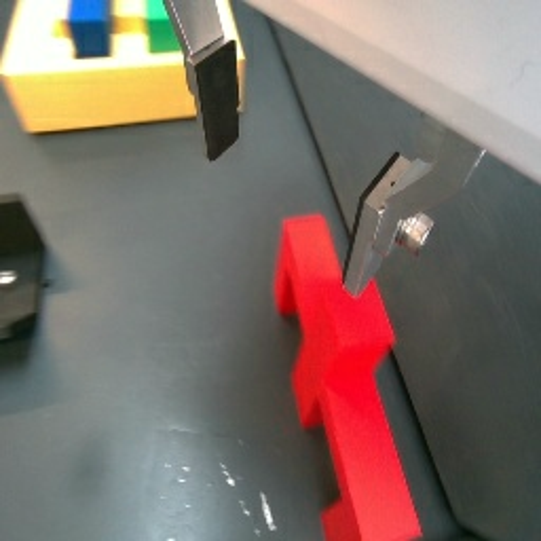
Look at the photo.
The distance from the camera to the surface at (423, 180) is 3.8 inches.
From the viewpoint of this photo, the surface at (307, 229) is 9.3 inches away.
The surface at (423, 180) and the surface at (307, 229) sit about 5.5 inches from each other.
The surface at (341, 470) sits 6.8 inches from the camera.
